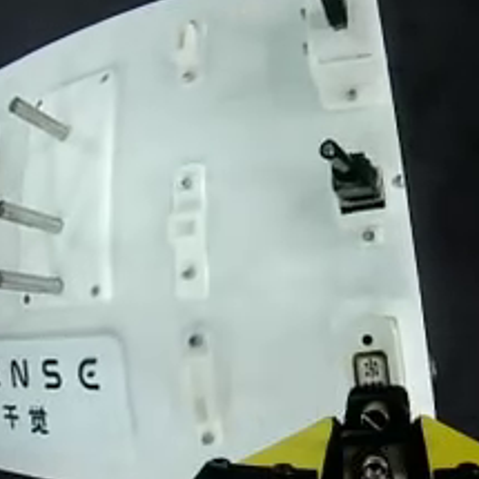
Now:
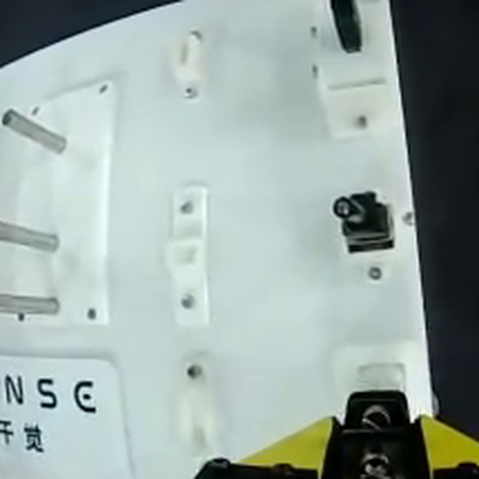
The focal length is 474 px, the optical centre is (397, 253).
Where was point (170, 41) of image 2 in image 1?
[168, 30]
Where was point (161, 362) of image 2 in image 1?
[163, 334]
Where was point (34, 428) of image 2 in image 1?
[39, 411]
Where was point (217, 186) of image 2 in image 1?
[214, 162]
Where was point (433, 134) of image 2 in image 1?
[421, 104]
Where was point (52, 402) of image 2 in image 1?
[56, 382]
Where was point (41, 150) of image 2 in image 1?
[45, 137]
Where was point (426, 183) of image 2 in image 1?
[415, 149]
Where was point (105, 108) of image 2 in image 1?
[107, 95]
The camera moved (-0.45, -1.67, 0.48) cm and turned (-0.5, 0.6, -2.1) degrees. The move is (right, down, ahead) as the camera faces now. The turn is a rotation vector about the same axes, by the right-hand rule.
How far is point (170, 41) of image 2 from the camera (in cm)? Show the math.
In image 1: (168, 30)
Lens distortion: too large to triangulate
Estimated depth: about 20.1 cm
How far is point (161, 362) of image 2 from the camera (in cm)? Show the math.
In image 1: (163, 334)
Lens distortion: too large to triangulate
Estimated depth: about 18.1 cm
